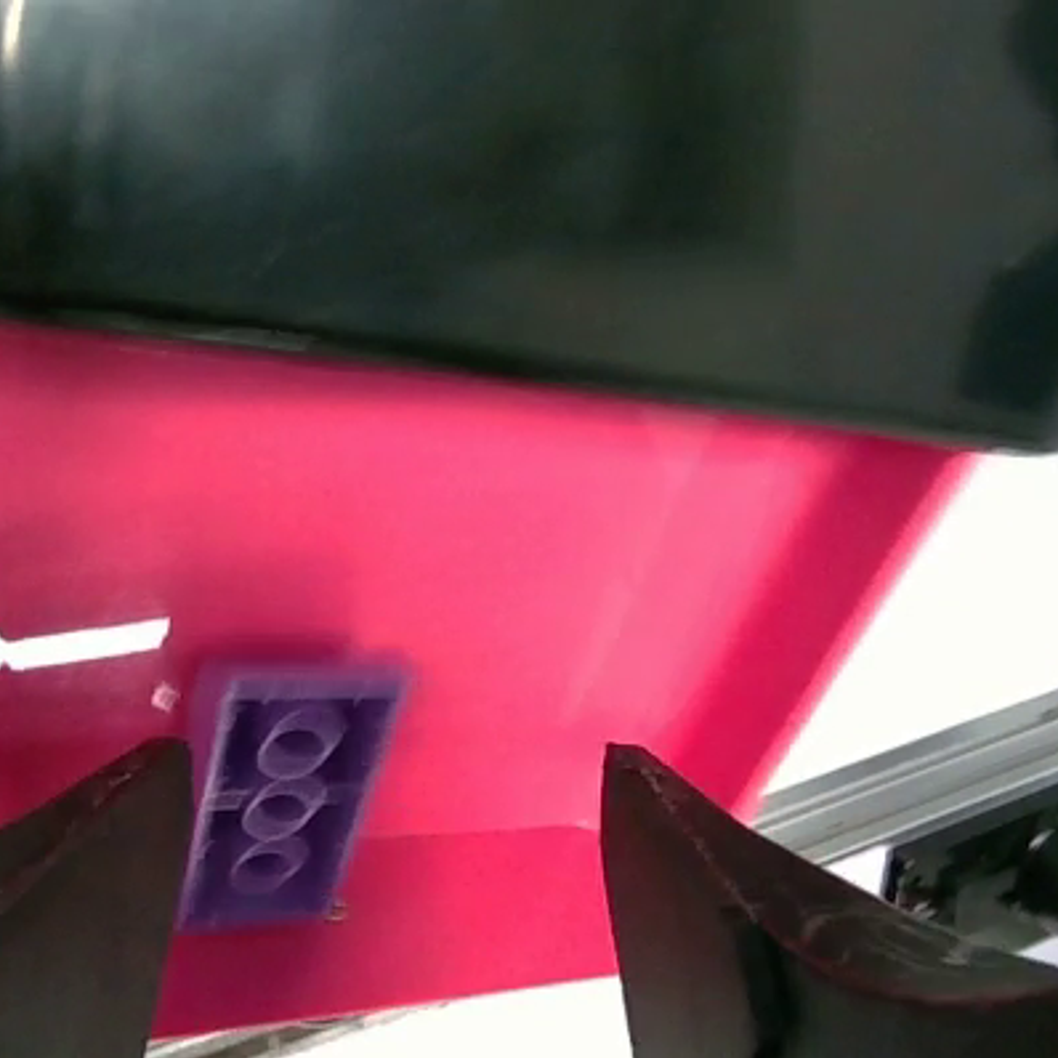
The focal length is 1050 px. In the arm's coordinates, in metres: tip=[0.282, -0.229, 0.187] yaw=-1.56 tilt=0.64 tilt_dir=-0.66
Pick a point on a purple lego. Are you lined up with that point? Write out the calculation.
Purple lego: at (293, 737)
Going straight down, the gripper lands at: (311, 671)
Error right in the picture ~ -0.003 m
Error up in the picture ~ -0.014 m
Picture right, in the arm's axes = (cos(yaw), sin(yaw)) = (cos(-1.56), sin(-1.56)) = (0.011, -1.000)
Picture up, in the arm's axes = (-sin(yaw), cos(yaw)) = (1.000, 0.011)
Move = error right * picture right + error up * picture up = -0.003 * (0.011, -1.000) + (-0.014) * (1.000, 0.011) = (-0.014, 0.003) m
Goal = tip + move = (0.282, -0.229) + (-0.014, 0.003) = (0.268, -0.226) m
Distance to move = sqrt((-0.014)**2 + 0.003**2) = 0.014 m
Lined up (within 0.02 m)? 0.014 < 0.02, so yes
